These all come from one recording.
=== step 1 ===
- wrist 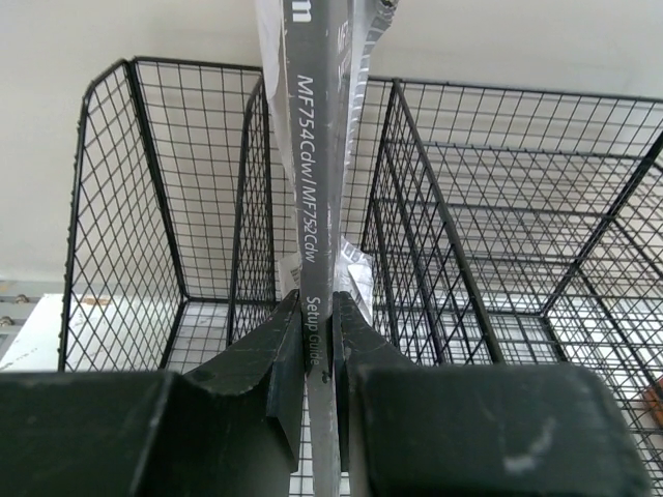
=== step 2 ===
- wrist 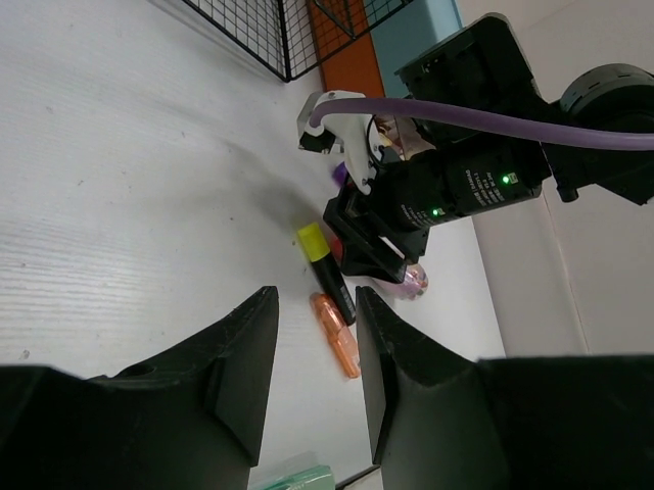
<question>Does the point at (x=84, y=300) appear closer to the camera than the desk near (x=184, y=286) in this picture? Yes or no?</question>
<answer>yes</answer>
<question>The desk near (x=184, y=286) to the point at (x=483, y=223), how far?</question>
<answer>714 mm</answer>
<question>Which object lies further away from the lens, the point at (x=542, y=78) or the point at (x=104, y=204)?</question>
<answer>the point at (x=542, y=78)</answer>
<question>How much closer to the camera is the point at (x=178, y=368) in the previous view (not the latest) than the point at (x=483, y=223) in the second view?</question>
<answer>464 mm</answer>
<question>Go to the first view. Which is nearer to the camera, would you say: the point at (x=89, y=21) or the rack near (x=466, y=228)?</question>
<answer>the point at (x=89, y=21)</answer>
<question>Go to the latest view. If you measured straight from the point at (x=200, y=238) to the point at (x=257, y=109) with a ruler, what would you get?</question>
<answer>158 mm</answer>
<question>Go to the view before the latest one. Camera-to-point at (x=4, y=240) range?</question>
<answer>413 mm</answer>
